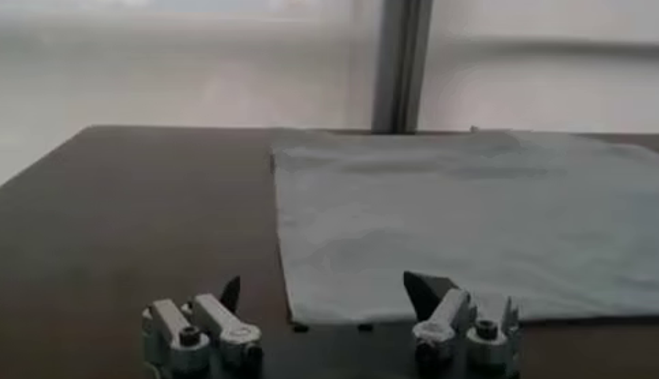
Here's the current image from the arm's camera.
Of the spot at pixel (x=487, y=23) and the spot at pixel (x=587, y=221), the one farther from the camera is the spot at pixel (x=487, y=23).
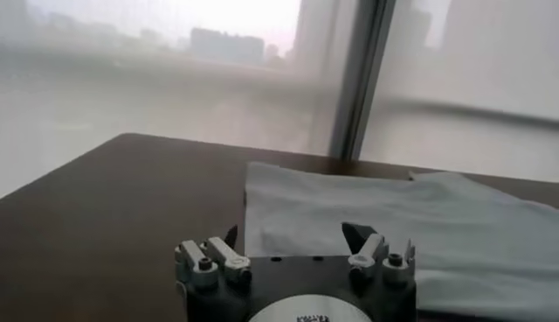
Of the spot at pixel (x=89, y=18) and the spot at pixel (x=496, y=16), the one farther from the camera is the spot at pixel (x=496, y=16).
